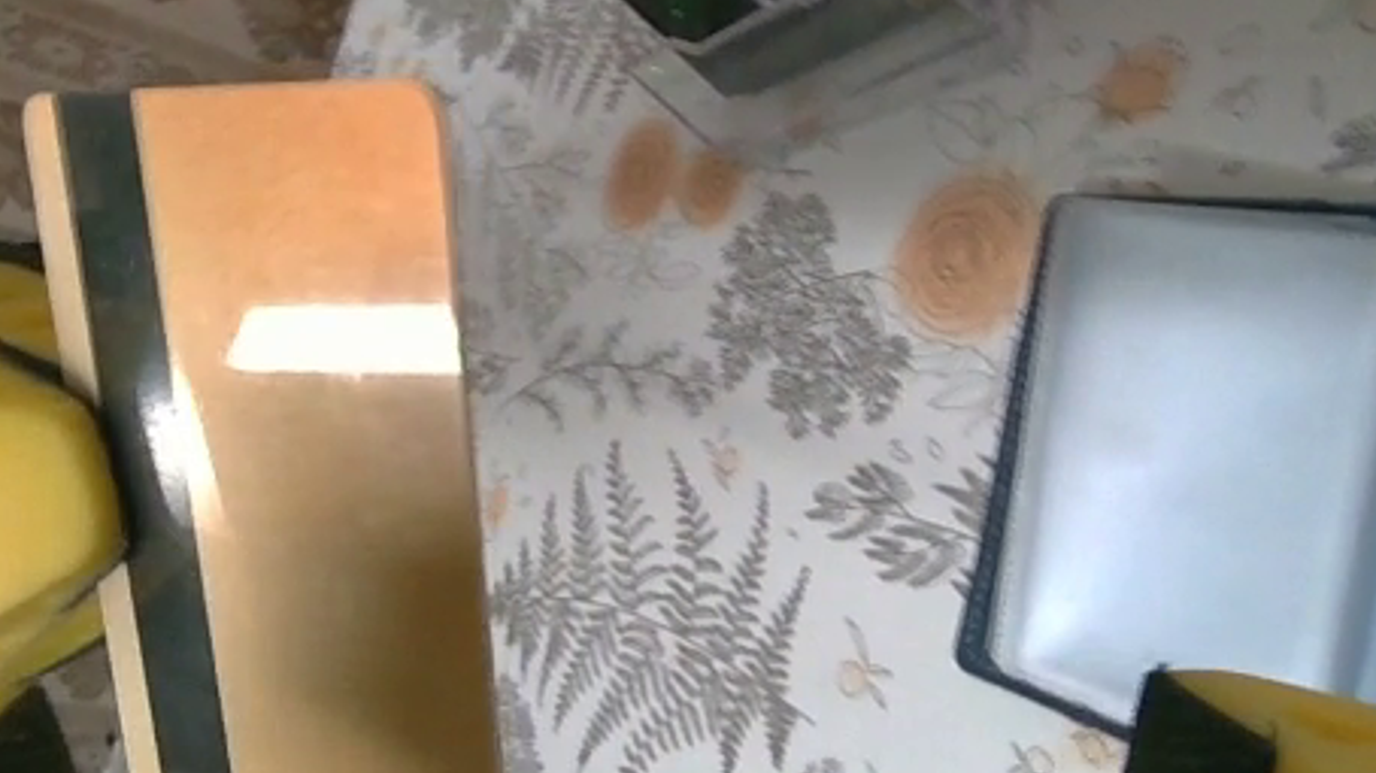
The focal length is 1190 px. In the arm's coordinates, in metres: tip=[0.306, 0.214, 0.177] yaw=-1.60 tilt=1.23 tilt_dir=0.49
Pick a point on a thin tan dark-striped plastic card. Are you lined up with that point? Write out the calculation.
Thin tan dark-striped plastic card: at (322, 528)
Where the gripper would land if lowered vertically: (602, 735)
Gap right in the image ≈ -0.008 m
Gap up in the image ≈ 0.016 m
Image right, in the arm's axes = (cos(yaw), sin(yaw)) = (cos(-1.60), sin(-1.60)) = (-0.029, -1.000)
Image up, in the arm's axes = (-sin(yaw), cos(yaw)) = (1.000, -0.029)
Move = gap right * image right + gap up * image up = -0.008 * (-0.029, -1.000) + 0.016 * (1.000, -0.029) = (0.016, 0.008) m
Goal = tip + move = (0.306, 0.214) + (0.016, 0.008) = (0.322, 0.222) m
Length of the move = sqrt(0.016^2 + 0.008^2) = 0.018 m
Lined up (within 0.02 m)? 0.018 < 0.02, so yes
